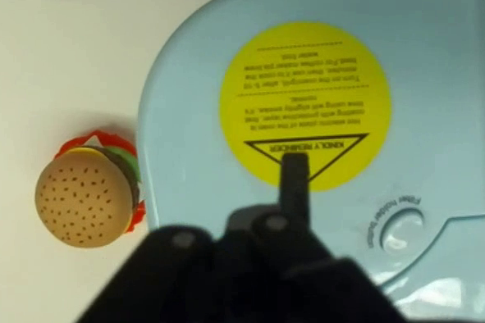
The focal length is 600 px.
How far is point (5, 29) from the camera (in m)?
0.45
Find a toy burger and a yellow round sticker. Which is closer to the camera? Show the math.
Toy burger: at (85, 197), depth ~ 40.5 cm
Yellow round sticker: at (304, 91), depth ~ 22.5 cm
Depths: 22.5 < 40.5
Closer to the camera: yellow round sticker
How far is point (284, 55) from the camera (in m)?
0.22
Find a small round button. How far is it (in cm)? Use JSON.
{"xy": [404, 232], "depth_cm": 22.8}
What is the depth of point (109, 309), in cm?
9.7
